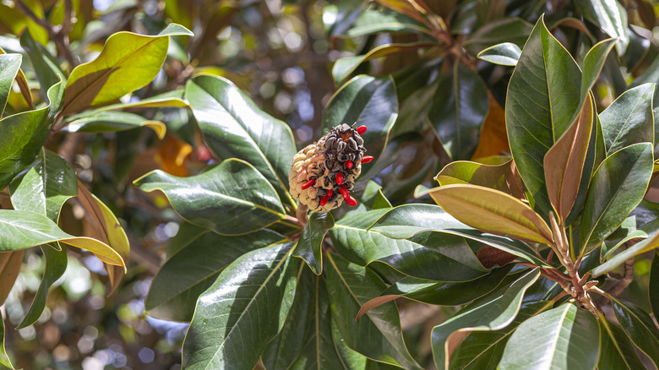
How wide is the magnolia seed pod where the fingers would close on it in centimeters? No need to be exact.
6 centimeters wide.
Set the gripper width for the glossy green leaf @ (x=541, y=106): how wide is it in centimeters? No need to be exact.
6 centimeters or so.
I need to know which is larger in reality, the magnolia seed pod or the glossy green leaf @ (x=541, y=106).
The glossy green leaf is the larger one.
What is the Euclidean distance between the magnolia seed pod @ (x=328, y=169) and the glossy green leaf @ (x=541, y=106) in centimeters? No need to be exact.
roughly 19 centimeters
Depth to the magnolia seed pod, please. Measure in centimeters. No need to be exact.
Close to 57 centimeters.
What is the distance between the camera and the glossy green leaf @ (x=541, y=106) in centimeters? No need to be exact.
57 centimeters or so.
